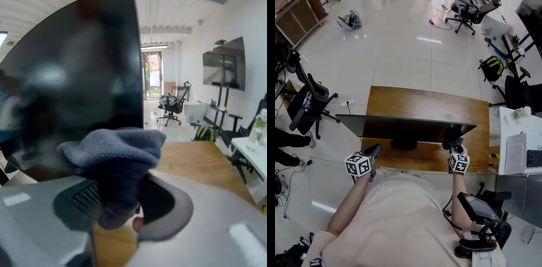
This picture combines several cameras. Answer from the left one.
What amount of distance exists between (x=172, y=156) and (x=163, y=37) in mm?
4563

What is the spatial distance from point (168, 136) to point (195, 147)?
145.2 cm

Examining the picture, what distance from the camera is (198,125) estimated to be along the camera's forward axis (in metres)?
2.10

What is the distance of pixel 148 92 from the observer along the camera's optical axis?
194.06 inches

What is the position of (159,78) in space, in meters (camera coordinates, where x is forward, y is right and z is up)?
(4.441, 1.366, 2.755)

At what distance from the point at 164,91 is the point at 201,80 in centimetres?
224.6

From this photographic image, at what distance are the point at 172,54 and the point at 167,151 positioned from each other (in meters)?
4.99

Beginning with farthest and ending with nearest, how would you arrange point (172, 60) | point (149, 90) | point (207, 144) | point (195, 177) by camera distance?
point (149, 90), point (172, 60), point (207, 144), point (195, 177)

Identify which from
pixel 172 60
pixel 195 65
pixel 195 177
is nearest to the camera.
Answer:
pixel 195 177

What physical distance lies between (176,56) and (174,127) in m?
3.57

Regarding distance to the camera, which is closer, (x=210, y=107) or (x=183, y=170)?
(x=183, y=170)

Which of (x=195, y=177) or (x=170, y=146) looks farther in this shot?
(x=170, y=146)

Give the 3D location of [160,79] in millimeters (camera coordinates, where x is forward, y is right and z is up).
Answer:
(4408, 1419, 2699)

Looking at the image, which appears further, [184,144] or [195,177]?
[184,144]

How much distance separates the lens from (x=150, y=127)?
2197mm

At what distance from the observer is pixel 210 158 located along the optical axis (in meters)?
0.39

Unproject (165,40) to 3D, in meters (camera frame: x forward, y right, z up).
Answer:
(3.028, 1.499, 3.876)

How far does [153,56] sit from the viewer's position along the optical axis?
155.00 inches

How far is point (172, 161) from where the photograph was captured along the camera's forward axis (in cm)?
41.7

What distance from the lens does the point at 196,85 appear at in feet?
8.54

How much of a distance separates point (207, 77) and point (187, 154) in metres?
2.08

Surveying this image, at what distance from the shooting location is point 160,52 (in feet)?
12.18

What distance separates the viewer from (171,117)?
2.32 meters
